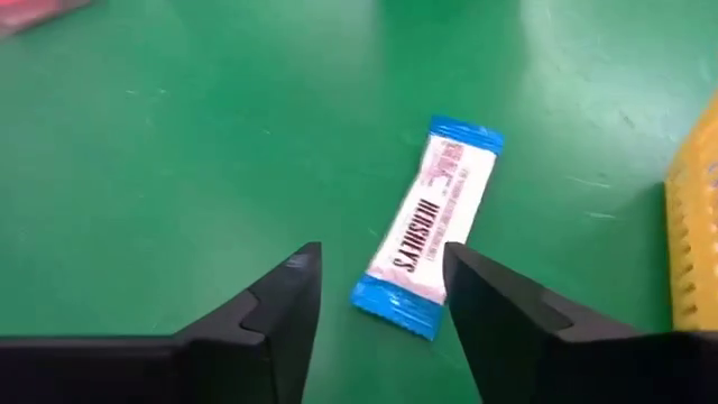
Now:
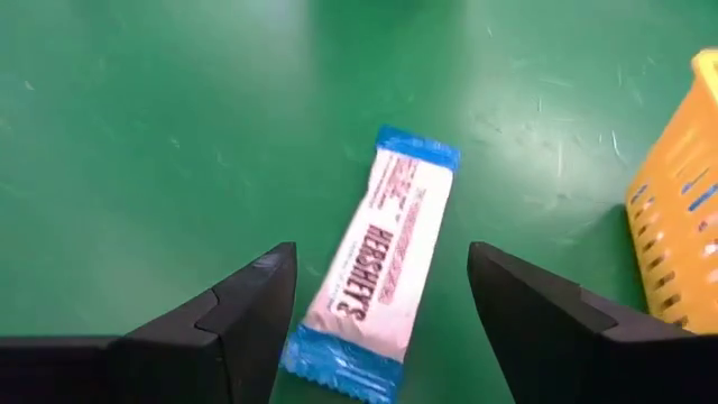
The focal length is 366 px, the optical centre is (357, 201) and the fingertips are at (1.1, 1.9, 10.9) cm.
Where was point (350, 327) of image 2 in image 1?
[403, 277]
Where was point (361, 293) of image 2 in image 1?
[412, 252]
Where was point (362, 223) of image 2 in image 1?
[415, 198]
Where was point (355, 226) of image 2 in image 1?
[408, 199]
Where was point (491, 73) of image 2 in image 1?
[549, 55]
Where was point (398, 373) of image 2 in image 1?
[439, 312]
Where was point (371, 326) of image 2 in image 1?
[419, 276]
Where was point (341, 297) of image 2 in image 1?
[396, 255]
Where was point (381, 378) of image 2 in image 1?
[425, 315]
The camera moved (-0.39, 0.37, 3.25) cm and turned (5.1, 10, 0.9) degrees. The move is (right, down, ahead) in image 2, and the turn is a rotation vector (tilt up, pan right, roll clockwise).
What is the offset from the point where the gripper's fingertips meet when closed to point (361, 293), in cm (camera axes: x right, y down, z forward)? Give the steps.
Same point in image 1: (412, 252)
Lens distortion: small, but there's too little parallax to triangulate reliably
Depth ~ 11.5 cm
Right of the camera = (x - centre x) * depth / focal length = (361 - 357) * 11.5 / 366 = 0.1 cm
Down from the camera = (y - centre y) * depth / focal length = (293 - 201) * 11.5 / 366 = 2.9 cm
Offset = (right, down, depth) - fingertips = (0.1, 2.9, 11.5) - (1.1, 1.9, 10.9) = (-1.0, 1.0, 0.6) cm
Between the fingers? maybe
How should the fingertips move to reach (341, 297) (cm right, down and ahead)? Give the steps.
Same point in image 1: (396, 255)
Lens distortion: small
Without the rotation = (396, 255) rotated by (-5.1, -10, -0.9) degrees = (333, 289)
Disparity in x = 333 - 341 = -8 px, too small to triangulate
Depth ~ 11.4 cm
Right of the camera = (x - centre x) * depth / focal length = (341 - 357) * 11.4 / 366 = -0.5 cm
Down from the camera = (y - centre y) * depth / focal length = (297 - 201) * 11.4 / 366 = 3.0 cm
Offset = (right, down, depth) - fingertips = (-0.5, 3.0, 11.4) - (1.1, 1.9, 10.9) = (-1.6, 1.1, 0.5) cm
Between the fingers? maybe
